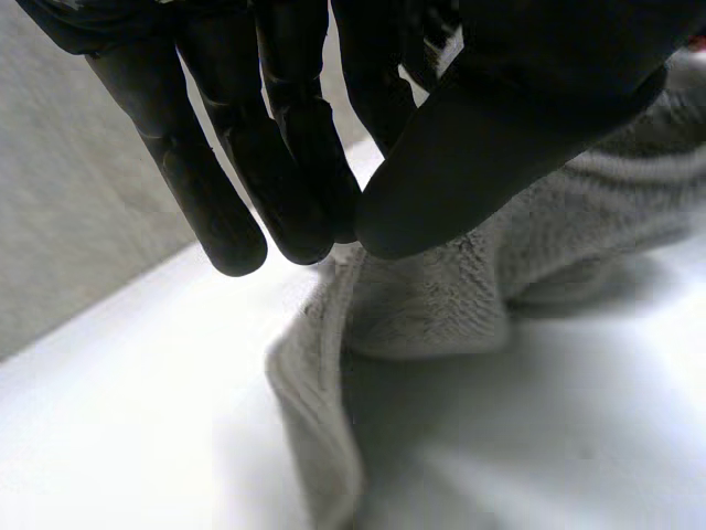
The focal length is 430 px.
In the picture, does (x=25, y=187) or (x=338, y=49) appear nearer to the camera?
(x=25, y=187)

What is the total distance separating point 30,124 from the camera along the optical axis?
0.581m

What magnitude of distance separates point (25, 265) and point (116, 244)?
0.383 ft

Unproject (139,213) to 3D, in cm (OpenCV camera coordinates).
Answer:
(-33.6, -8.6, 67.5)

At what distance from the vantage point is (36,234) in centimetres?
60.2

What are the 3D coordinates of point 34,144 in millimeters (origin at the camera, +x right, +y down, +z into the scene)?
(-436, -170, 586)

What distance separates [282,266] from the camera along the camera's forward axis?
0.513 m

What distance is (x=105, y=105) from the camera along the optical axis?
2.063 ft

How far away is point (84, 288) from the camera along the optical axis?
64.5 centimetres

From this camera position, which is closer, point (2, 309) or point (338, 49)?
point (2, 309)

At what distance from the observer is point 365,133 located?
0.913m

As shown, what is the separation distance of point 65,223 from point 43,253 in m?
0.051

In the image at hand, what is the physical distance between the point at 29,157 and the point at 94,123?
0.317 ft

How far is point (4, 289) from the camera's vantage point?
23.22 inches

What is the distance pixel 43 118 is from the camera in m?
0.588

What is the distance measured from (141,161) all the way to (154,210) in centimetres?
7.7

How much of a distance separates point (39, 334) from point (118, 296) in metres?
0.115

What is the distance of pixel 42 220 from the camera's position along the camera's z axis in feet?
1.980

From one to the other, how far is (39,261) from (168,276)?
0.574 feet

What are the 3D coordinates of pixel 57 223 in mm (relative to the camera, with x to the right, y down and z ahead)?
(-424, -65, 615)
